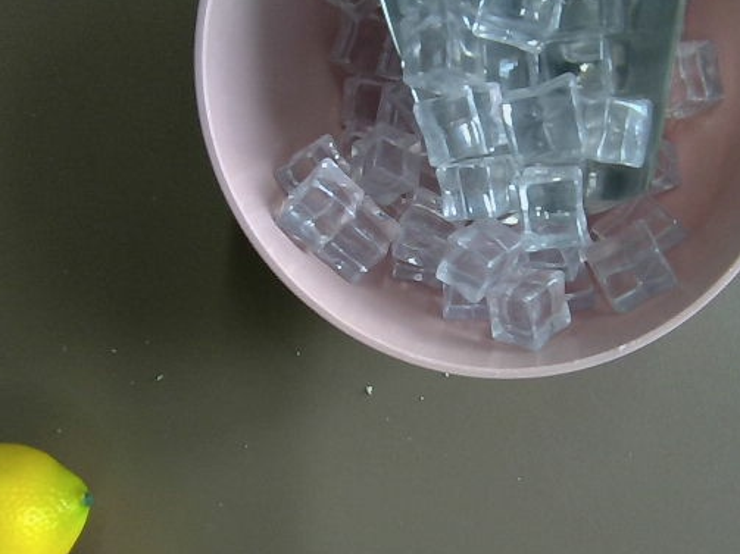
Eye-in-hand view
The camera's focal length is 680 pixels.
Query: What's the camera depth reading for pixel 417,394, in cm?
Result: 32.2
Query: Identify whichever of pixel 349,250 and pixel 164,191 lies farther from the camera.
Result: pixel 164,191
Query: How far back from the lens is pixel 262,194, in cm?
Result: 24.5
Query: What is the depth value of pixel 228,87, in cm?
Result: 23.3
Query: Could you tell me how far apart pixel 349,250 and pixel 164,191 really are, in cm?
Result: 11.0
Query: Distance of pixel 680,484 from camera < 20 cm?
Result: Nope.
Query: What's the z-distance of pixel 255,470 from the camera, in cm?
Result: 32.6
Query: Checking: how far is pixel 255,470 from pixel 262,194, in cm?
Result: 14.8
